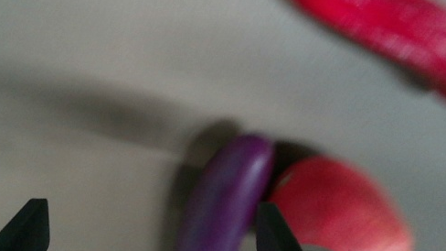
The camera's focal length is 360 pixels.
Q: What lateral offset separates the purple eggplant at column 221, row 217 from the gripper's fingertips?
(A) right: 3.6 cm
(B) left: 3.6 cm
A: (A)
Q: How much more forward travel do the fingers need to be level with the purple eggplant at column 221, row 217?
(A) 2.9 cm
(B) 1.1 cm
(C) 0.7 cm
(D) 1.8 cm
A: (A)
